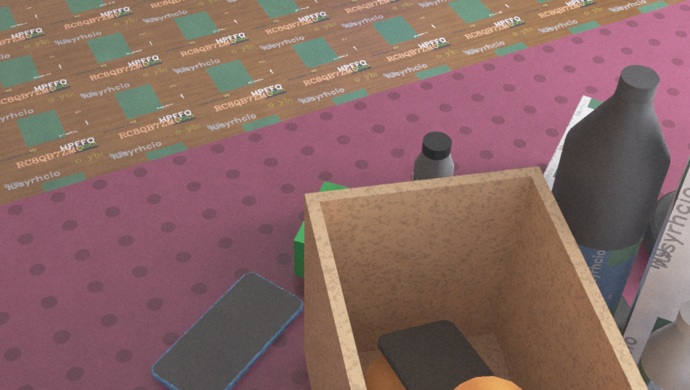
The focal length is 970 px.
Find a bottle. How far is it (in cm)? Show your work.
Pixel: (613, 179)
Opposite edges: (558, 166), (656, 202)
Size in pixels = √((656 − 558)² + (202 − 166)²) = 104 px
Physical size ≈ 8.5 cm
Depth = focal length × physical size / size in pixels = 970 × 8.5 / 104 = 79.3 cm
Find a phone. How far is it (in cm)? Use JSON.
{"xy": [229, 336], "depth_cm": 94.3}
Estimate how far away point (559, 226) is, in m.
0.768
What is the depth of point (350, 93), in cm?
224.9
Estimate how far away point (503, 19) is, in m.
2.480
